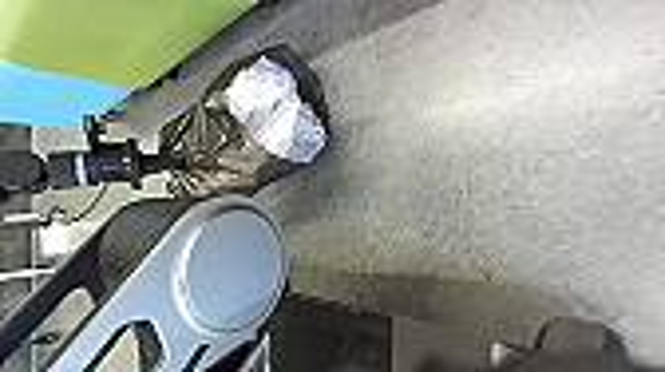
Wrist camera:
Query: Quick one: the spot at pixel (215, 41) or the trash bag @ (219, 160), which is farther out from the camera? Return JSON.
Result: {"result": "spot at pixel (215, 41)"}
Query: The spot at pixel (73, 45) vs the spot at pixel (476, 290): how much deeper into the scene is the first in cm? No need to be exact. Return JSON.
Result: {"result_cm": 28}
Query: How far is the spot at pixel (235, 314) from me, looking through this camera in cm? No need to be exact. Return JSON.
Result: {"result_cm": 32}
